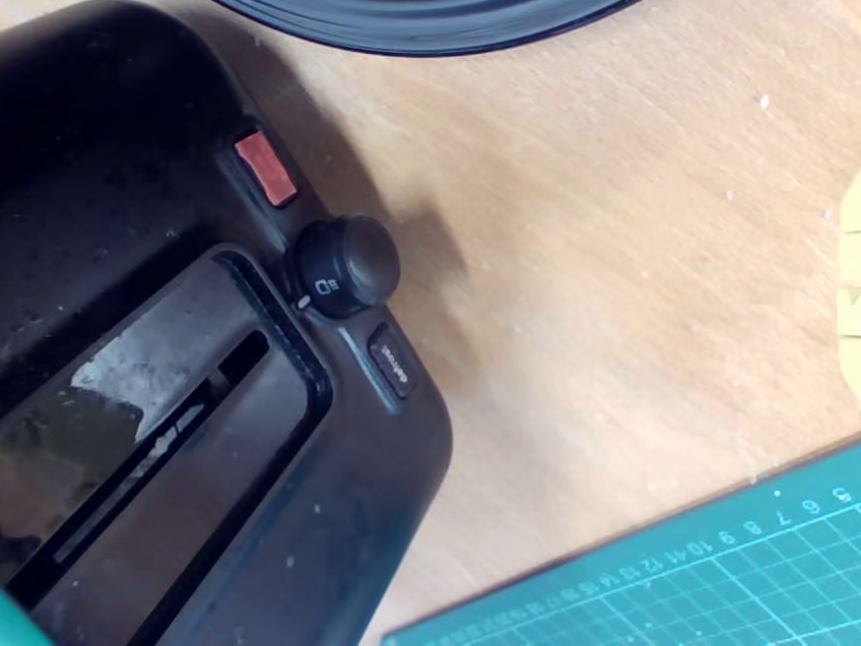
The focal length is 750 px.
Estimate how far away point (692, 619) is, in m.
0.379
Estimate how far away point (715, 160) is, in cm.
25.7
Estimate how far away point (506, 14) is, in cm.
23.7
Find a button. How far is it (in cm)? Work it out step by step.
Pixel: (390, 354)
Opposite edges: (375, 332), (412, 388)
Apparent size = sqrt((412 - 375)^2 + (388 - 332)^2) = 67 px
Real size ≈ 2.8 cm
Distance = focal length * real size / apparent size = 750 * 2.8 / 67 = 31.3 cm
